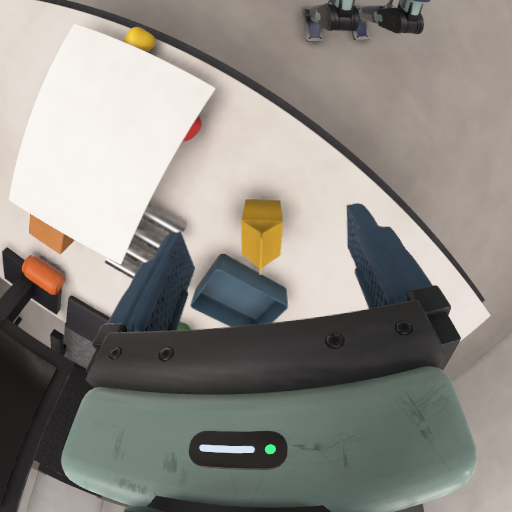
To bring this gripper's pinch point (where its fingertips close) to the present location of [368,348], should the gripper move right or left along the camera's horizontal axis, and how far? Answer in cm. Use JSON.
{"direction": "right", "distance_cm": 2.0}

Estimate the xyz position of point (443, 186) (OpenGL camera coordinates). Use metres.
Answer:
(0.974, 0.361, -1.114)

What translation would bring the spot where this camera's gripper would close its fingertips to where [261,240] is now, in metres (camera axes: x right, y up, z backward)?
(0.002, 0.009, -0.182)

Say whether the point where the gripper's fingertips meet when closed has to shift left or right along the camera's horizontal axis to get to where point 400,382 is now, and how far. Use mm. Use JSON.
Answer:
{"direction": "right", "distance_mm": 24}

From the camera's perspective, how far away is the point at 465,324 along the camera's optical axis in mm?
619

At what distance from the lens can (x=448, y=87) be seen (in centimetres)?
83.4

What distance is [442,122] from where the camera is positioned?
3.068 feet

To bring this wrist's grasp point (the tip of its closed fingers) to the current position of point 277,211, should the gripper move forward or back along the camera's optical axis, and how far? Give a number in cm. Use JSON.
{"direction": "forward", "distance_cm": 24.9}

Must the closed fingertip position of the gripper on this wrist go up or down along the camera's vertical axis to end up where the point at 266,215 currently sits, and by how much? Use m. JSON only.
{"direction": "up", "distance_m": 0.049}

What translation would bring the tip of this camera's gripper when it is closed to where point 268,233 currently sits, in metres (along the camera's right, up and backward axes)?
(0.011, 0.020, -0.204)

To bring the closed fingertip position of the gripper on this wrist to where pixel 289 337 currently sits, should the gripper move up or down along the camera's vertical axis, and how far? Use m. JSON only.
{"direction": "down", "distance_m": 0.030}

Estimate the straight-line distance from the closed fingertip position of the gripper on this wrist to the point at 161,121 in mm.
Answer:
278

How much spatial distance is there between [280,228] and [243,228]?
0.173 feet

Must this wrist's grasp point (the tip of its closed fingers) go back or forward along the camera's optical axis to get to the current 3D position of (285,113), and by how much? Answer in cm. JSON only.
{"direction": "forward", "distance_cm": 20.7}

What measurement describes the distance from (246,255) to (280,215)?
0.078 metres

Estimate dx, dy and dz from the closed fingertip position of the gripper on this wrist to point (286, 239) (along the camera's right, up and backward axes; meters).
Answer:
(0.050, 0.020, -0.330)

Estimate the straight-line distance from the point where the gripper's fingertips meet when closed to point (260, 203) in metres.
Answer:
0.284

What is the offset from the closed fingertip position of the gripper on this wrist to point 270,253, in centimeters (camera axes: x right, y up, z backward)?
(1.5, -0.7, -22.8)

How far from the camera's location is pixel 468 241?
50.46 inches

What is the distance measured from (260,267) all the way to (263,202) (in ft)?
0.413
